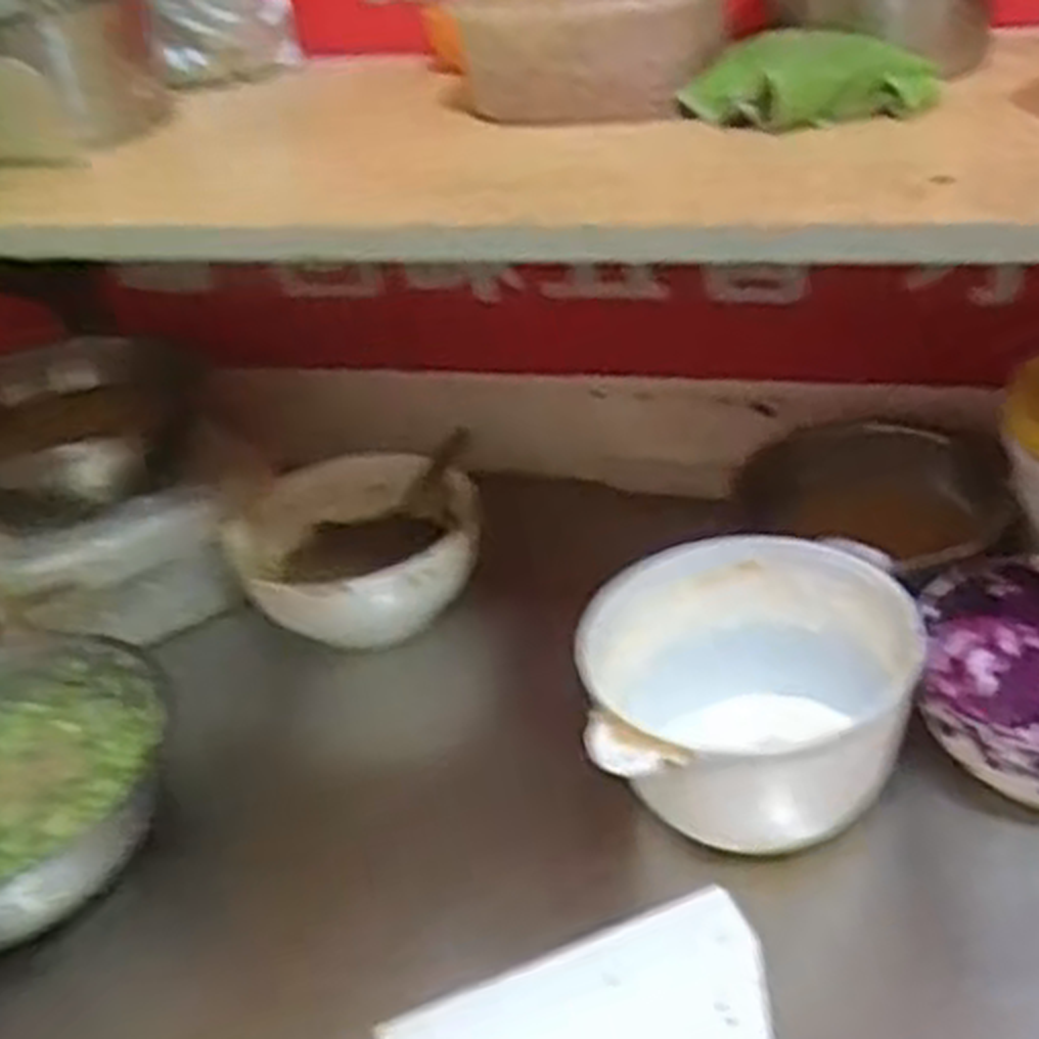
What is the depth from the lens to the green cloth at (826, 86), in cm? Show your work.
Opposite edges: (678, 95), (933, 66)
Actual size across the view ≈ 13.9 cm
Size in the image = √((933 − 678)² + (95 − 66)²) = 257 px
Focal length ≈ 1230 px
Depth = focal length × actual size / size in the image = 1230 × 13.9 / 257 = 66.5 cm
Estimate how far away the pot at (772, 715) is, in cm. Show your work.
Opposite edges: (574, 661), (925, 661)
Actual size across the view ≈ 20.7 cm
Size in the image = 925 − 574 = 351 px
Depth = focal length × actual size / size in the image = 1230 × 20.7 / 351 = 72.5 cm
